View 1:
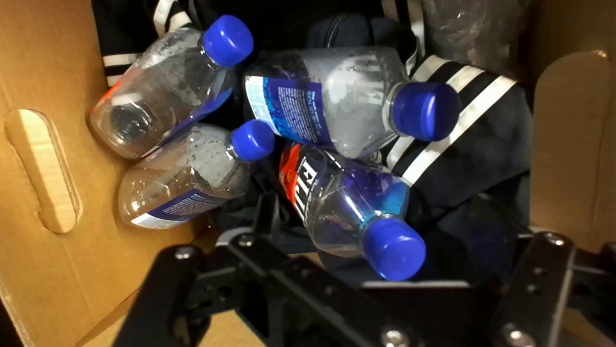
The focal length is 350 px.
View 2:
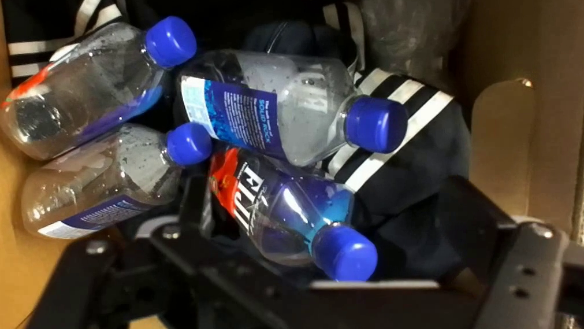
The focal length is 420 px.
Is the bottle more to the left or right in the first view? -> left
